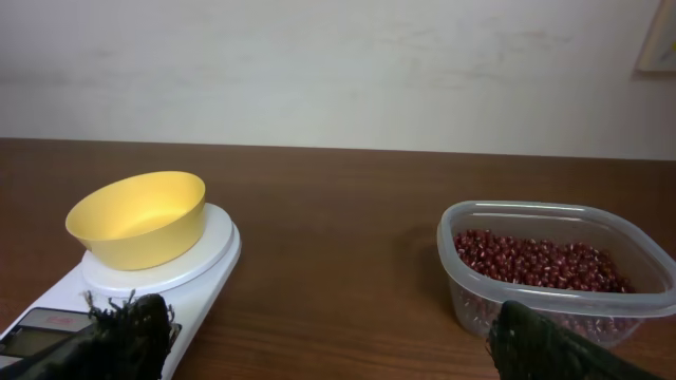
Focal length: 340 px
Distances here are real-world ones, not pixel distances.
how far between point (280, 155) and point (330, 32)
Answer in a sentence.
It's about 22.2 cm.
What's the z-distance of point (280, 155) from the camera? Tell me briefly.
Around 61.5 cm.
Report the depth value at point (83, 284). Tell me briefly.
Approximately 31.5 cm.
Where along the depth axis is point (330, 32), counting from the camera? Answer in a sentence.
The camera is 54.2 cm from point (330, 32).
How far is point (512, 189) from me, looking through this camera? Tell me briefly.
Roughly 48.6 cm from the viewpoint.
